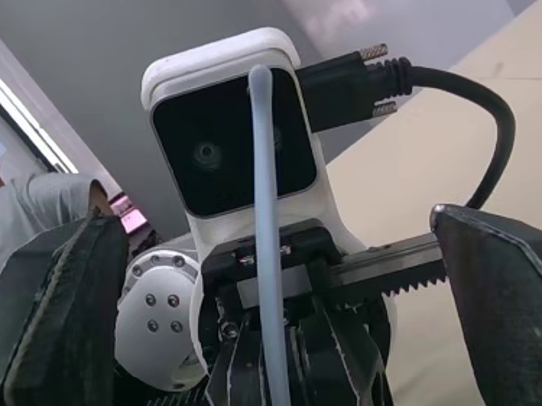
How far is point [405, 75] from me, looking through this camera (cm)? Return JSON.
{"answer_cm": 16.6}
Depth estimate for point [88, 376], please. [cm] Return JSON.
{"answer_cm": 7.3}
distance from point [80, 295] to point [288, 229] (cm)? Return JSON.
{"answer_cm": 10.7}
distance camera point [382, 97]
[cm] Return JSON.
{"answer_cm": 16.6}
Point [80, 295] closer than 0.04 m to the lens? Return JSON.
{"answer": false}
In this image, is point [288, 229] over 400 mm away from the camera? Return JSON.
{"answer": false}
